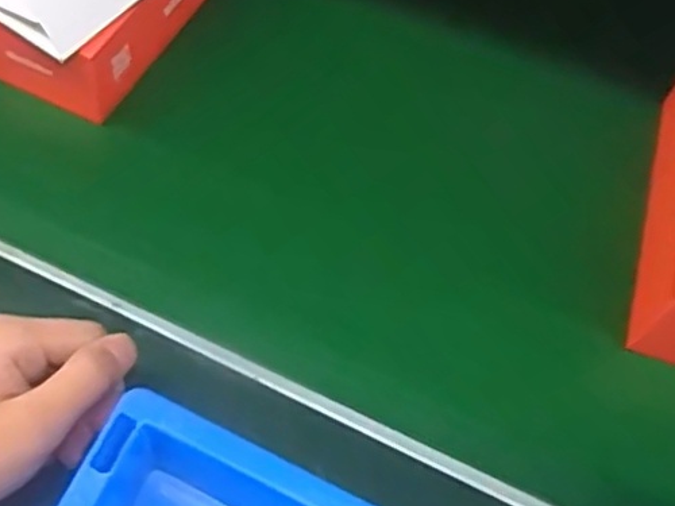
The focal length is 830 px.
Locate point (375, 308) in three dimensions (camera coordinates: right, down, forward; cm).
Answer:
(1.8, 3.1, 48.0)

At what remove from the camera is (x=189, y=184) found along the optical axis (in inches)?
18.43

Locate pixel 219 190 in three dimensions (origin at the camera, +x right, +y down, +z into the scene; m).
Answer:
(-0.071, -0.036, 0.471)

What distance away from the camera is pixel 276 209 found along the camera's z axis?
478 mm

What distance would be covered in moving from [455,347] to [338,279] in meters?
0.074

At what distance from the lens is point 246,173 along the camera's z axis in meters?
0.477

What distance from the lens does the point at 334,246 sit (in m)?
0.481

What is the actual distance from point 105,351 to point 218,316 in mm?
135

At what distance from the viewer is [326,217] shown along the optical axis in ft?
1.580

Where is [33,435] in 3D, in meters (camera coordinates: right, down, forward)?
(-0.121, 0.072, 0.313)

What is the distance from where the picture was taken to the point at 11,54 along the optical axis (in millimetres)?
450

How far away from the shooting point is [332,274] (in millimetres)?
481

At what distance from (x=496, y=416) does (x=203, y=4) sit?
31.0 cm

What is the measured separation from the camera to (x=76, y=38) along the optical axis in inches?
16.53

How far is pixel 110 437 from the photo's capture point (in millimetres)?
309
